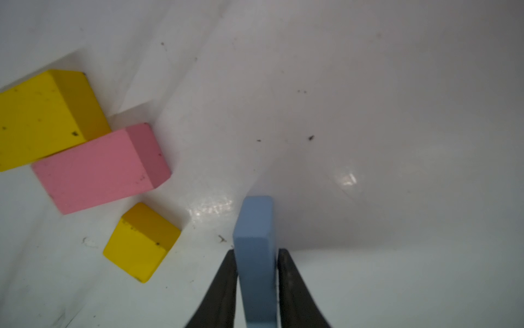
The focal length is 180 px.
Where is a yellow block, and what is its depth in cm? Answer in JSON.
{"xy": [144, 236], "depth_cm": 9.5}
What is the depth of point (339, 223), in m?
0.098
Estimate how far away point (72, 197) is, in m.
0.094
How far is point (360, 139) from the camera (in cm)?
8.4
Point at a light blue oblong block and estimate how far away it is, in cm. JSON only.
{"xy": [253, 234], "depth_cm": 7.2}
